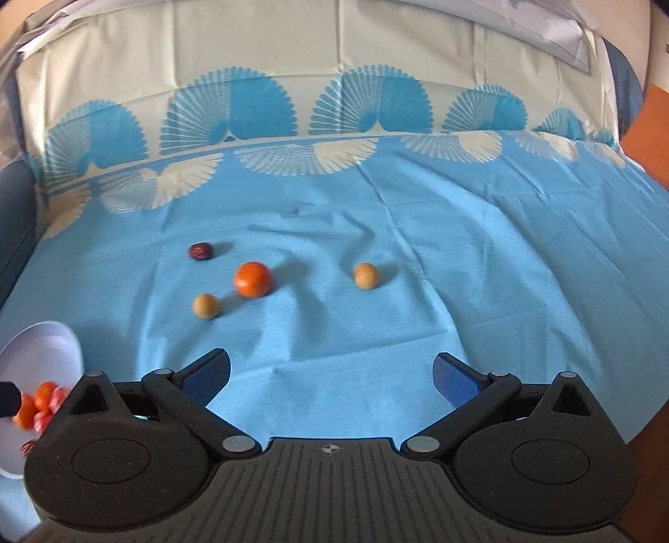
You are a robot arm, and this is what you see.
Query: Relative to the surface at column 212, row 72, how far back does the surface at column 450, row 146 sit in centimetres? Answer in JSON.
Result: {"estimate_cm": 10.0}
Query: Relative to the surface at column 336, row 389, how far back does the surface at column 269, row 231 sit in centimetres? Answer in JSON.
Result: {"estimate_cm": 14.6}
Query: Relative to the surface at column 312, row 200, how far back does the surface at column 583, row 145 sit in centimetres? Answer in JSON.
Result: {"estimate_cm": 19.1}
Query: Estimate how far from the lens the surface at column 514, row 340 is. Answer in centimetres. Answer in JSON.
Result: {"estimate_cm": 25.9}
